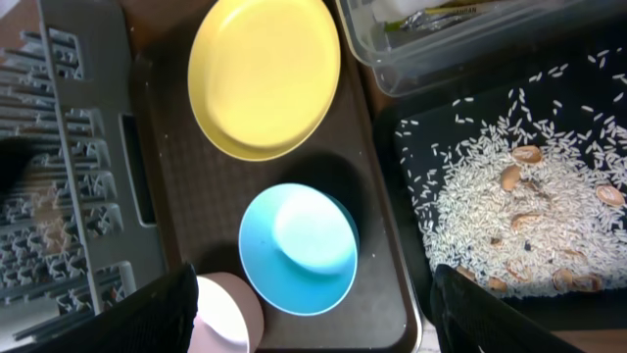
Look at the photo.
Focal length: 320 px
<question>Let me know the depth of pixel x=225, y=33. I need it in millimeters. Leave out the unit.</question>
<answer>358</answer>
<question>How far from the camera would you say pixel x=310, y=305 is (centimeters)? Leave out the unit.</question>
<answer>29.4</answer>
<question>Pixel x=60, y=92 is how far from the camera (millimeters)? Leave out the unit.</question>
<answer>351</answer>
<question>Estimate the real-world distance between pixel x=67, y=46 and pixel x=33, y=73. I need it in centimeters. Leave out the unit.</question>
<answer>7.0</answer>
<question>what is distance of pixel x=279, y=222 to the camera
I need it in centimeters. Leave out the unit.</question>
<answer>33.4</answer>
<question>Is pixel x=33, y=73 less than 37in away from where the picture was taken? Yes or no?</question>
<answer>yes</answer>
